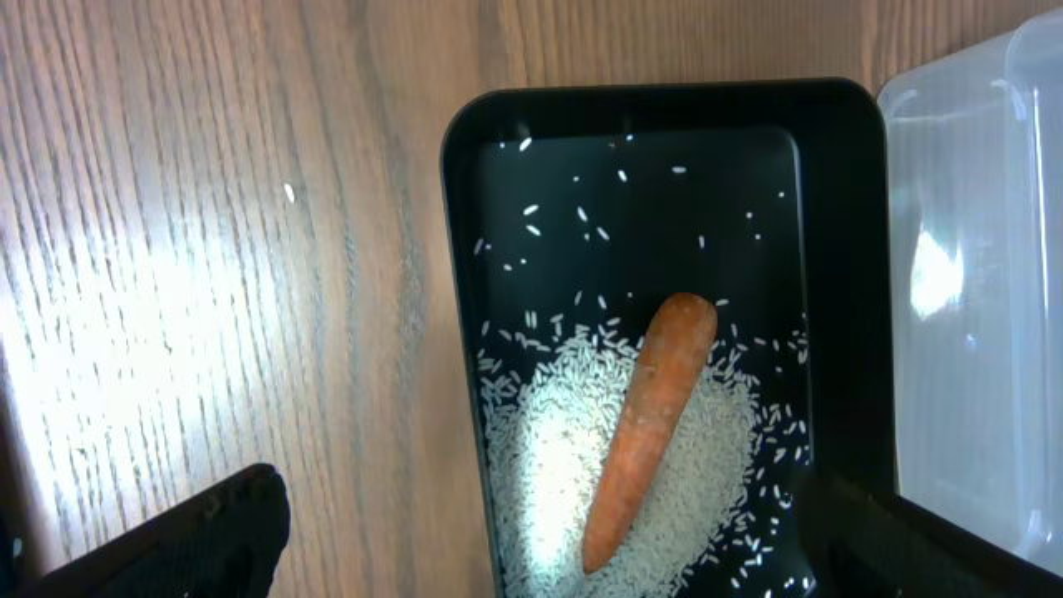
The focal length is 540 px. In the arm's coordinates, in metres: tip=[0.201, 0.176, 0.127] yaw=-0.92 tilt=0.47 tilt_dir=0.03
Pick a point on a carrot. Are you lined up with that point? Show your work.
Carrot: at (681, 334)
Where the gripper would land: (439, 352)
Error right in the picture ~ 0.094 m
Error up in the picture ~ 0.010 m
Picture right, in the arm's axes = (cos(yaw), sin(yaw)) = (cos(-0.92), sin(-0.92)) = (0.606, -0.796)
Picture up, in the arm's axes = (-sin(yaw), cos(yaw)) = (0.796, 0.606)
Move = error right * picture right + error up * picture up = 0.094 * (0.606, -0.796) + 0.010 * (0.796, 0.606) = (0.065, -0.069) m
Target = tip + move = (0.201, 0.176) + (0.065, -0.069) = (0.266, 0.107) m
Distance to move = sqrt(0.065**2 + (-0.069)**2) = 0.095 m
Lined up (within 0.02 m)? 0.095 >= 0.02, so no
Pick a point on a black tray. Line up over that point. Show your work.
Black tray: at (776, 143)
Where the gripper would land: (439, 352)
Error right in the picture ~ 0.158 m
Error up in the picture ~ 0.096 m
Picture right, in the arm's axes = (cos(yaw), sin(yaw)) = (cos(-0.92), sin(-0.92)) = (0.606, -0.796)
Picture up, in the arm's axes = (-sin(yaw), cos(yaw)) = (0.796, 0.606)
Move = error right * picture right + error up * picture up = 0.158 * (0.606, -0.796) + 0.096 * (0.796, 0.606) = (0.172, -0.068) m
Target = tip + move = (0.201, 0.176) + (0.172, -0.068) = (0.373, 0.108) m
Distance to move = sqrt(0.172**2 + (-0.068)**2) = 0.185 m
Lined up to begin with (within 0.02 m)? 0.185 >= 0.02, so no
